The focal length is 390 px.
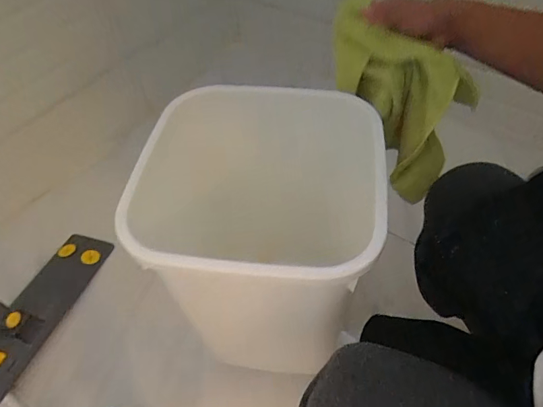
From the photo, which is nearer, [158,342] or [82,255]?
[158,342]

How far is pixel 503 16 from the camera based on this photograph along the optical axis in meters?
0.386

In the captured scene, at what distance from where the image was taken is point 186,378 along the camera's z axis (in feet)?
1.909

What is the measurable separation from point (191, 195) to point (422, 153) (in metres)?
0.314

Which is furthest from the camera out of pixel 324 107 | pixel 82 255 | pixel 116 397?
pixel 82 255

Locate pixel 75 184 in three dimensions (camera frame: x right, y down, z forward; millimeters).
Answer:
(-462, -45, 948)

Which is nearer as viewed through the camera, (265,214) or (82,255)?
(265,214)

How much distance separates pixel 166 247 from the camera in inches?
23.38

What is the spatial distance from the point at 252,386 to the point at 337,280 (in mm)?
361

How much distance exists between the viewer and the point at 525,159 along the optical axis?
0.743 meters

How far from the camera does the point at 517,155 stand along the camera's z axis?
0.745 metres

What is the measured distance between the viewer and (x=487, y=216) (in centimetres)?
42.1

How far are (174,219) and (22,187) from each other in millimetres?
483

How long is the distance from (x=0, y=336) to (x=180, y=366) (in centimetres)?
29.3

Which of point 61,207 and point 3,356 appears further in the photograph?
point 61,207

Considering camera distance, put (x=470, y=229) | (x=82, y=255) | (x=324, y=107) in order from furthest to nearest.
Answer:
(x=82, y=255), (x=324, y=107), (x=470, y=229)

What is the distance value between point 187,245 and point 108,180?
0.484m

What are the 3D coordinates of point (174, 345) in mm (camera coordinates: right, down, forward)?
(-143, 210, 592)

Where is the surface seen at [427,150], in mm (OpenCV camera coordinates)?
(192, -66, 477)

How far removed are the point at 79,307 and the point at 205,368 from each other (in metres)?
0.258

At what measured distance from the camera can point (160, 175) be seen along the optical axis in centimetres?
52.5

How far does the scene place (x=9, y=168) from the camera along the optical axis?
0.810 meters

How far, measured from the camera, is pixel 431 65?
0.420m
